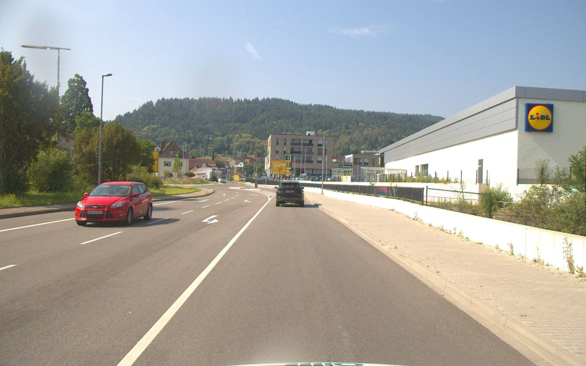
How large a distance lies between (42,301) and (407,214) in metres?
19.1

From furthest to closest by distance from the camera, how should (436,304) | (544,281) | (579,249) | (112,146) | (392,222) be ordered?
(112,146) → (392,222) → (579,249) → (544,281) → (436,304)

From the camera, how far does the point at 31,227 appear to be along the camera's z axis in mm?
16554

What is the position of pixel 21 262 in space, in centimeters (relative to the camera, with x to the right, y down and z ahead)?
(-528, 150, 941)

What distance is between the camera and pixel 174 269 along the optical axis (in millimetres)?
8777

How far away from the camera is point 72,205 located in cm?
2862

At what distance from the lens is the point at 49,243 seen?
488 inches

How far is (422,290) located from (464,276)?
95 cm

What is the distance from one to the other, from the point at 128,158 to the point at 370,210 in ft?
83.9

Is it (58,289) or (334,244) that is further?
(334,244)

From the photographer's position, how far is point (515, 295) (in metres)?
6.61

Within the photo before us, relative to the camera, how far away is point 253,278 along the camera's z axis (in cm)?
818

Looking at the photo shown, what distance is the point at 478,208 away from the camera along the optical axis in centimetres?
3564

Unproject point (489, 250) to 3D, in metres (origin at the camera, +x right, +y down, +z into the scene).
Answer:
(4.41, 1.54, 11.35)

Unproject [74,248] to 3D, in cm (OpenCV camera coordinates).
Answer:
(-518, 151, 1140)

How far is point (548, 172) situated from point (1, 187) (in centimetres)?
3580

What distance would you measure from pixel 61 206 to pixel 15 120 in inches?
193

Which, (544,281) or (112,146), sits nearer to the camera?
(544,281)

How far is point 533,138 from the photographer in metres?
36.2

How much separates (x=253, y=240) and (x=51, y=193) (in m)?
25.7

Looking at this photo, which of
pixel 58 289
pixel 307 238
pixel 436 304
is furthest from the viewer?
pixel 307 238

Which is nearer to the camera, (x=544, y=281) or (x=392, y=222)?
(x=544, y=281)

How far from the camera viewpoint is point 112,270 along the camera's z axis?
8537mm
